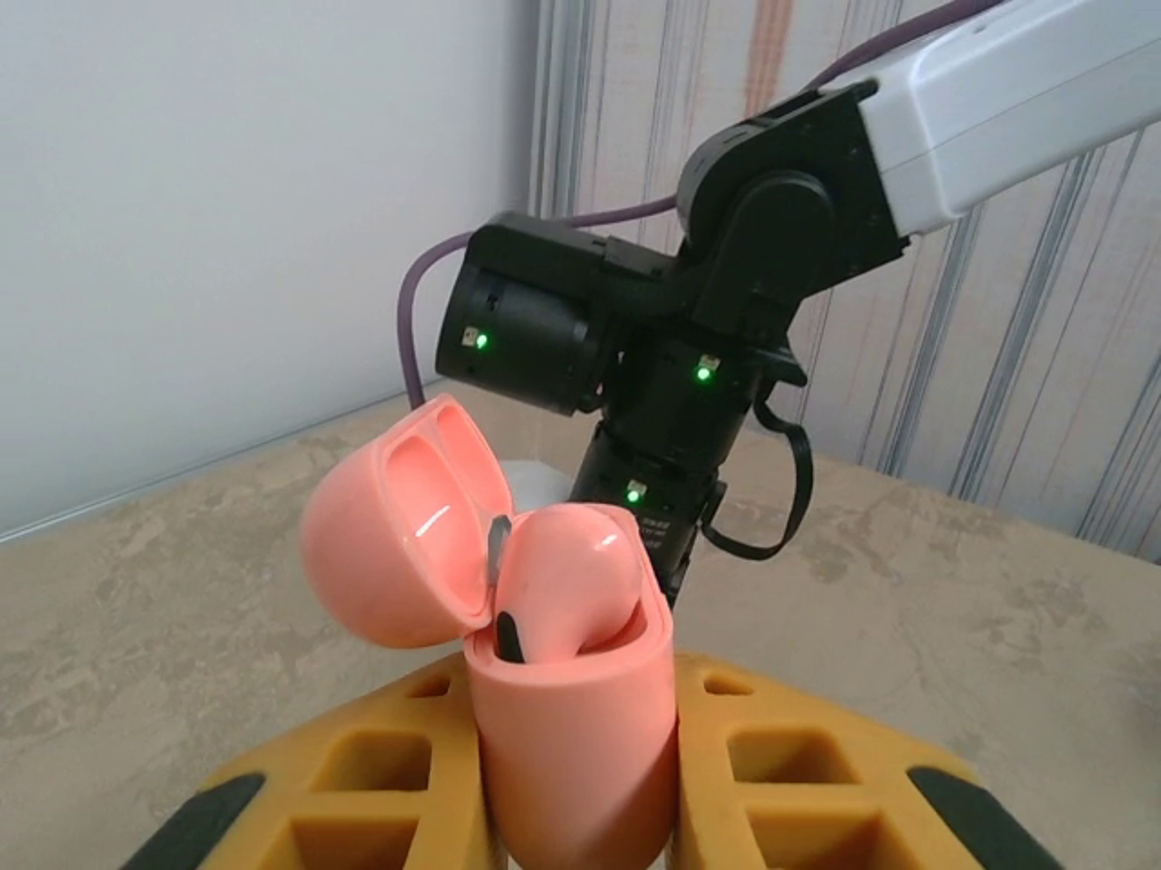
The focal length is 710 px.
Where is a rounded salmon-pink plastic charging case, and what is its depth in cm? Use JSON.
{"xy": [577, 733], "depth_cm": 6.3}
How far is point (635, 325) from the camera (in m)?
0.270
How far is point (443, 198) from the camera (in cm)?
84.9
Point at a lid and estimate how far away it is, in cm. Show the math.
Pixel: (396, 521)
Endpoints: (357, 451), (476, 629)
Span in pixels = √((476 - 357)² + (629 - 451)²) = 214 px
Real span ≈ 2.1 cm
Distance = focal length · real span / span in pixels = 710 · 2.1 / 214 = 7.0 cm
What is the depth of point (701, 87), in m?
0.762
